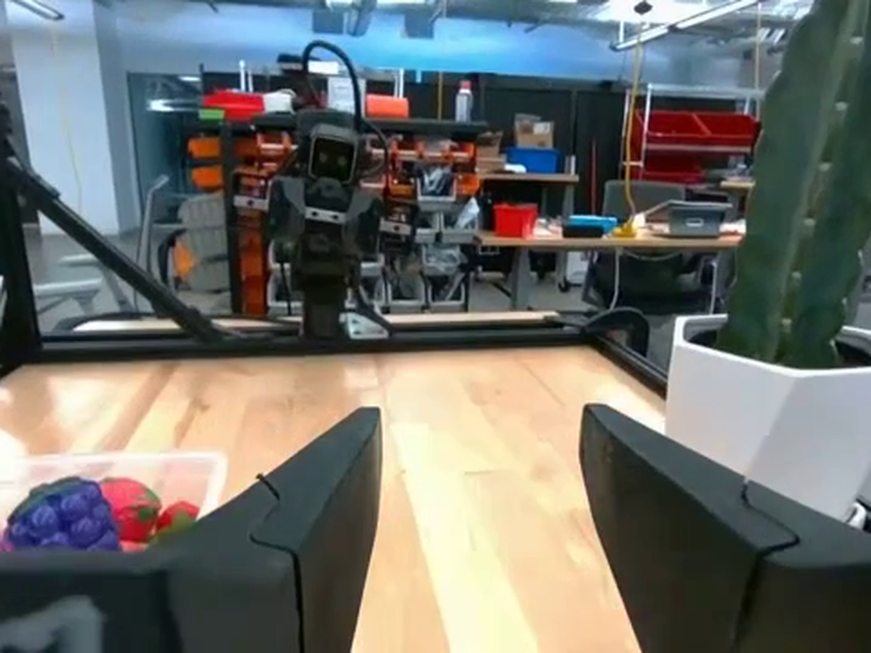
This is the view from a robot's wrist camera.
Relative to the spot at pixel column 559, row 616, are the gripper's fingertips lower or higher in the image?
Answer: higher
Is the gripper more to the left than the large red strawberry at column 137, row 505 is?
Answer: no
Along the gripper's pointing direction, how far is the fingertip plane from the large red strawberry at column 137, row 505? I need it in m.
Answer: 0.186
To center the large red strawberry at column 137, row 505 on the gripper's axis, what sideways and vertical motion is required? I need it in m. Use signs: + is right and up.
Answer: (-0.178, -0.160)
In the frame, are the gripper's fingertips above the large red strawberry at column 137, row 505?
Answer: yes
